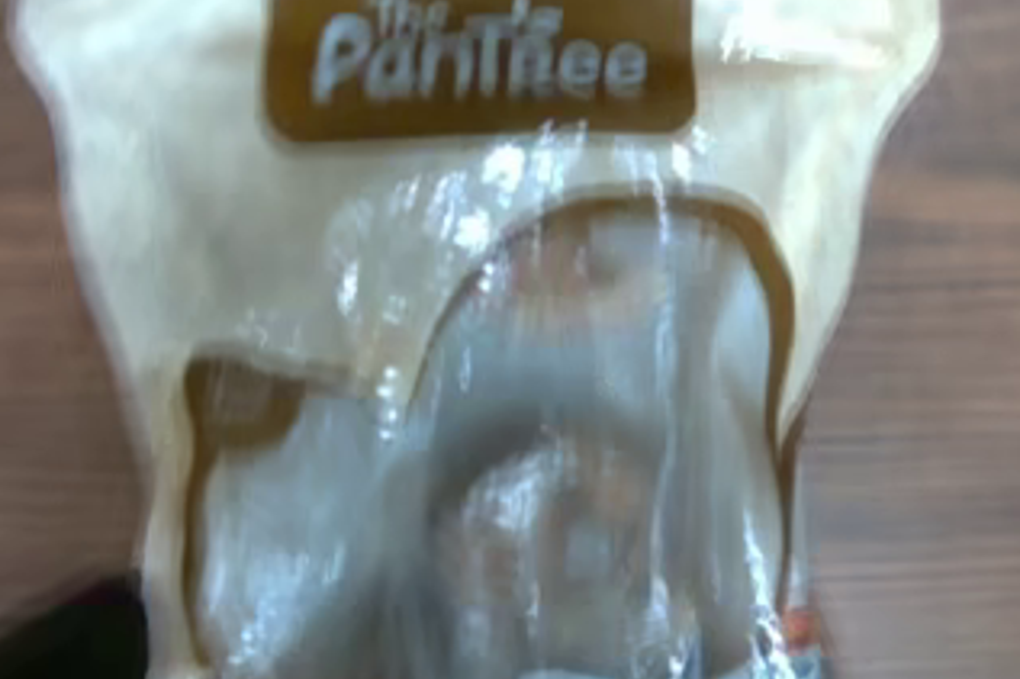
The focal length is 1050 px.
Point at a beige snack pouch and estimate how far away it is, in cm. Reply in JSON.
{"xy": [477, 46], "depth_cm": 16.9}
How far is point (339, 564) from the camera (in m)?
0.194
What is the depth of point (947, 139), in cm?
20.0
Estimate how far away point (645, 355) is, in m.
0.185
